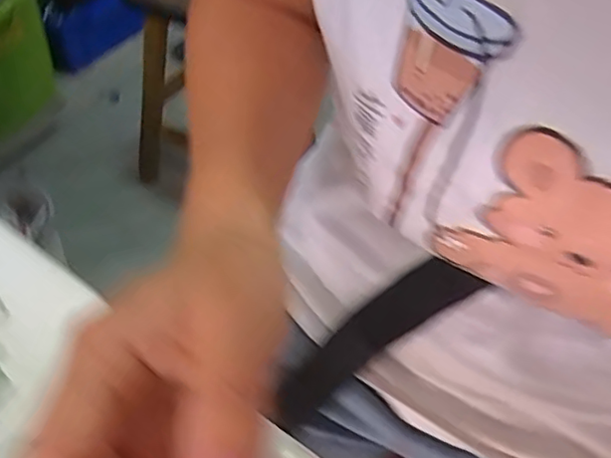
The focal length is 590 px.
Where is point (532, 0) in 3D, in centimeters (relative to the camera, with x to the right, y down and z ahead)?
(6.8, -7.0, 19.4)

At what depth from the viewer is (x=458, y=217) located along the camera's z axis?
26.1cm

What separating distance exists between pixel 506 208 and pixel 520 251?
25 mm

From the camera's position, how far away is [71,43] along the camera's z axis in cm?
132.2

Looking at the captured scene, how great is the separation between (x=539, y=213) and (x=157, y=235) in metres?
1.118

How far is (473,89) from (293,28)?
0.428ft

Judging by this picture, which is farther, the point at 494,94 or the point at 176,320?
the point at 494,94

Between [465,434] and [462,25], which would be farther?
[465,434]

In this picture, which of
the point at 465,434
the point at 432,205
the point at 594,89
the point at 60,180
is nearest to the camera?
the point at 594,89

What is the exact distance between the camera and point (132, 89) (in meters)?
1.522

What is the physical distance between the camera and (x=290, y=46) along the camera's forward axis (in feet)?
1.027

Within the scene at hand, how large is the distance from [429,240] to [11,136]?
131.0cm

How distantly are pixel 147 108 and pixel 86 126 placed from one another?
0.370m

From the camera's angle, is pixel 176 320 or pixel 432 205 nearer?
pixel 176 320

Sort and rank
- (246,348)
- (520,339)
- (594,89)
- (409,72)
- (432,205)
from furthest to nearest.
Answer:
1. (520,339)
2. (432,205)
3. (409,72)
4. (594,89)
5. (246,348)

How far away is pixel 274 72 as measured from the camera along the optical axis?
0.303 m

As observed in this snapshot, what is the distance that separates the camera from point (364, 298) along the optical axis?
1.161 ft

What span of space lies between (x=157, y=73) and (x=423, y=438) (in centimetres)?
90.8

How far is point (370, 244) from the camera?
35.6cm

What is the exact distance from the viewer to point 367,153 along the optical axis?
274mm

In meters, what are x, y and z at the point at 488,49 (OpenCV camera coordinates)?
(0.058, -0.059, 0.205)

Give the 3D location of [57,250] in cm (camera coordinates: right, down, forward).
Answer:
(-46.8, 4.0, 104.7)

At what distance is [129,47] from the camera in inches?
60.51
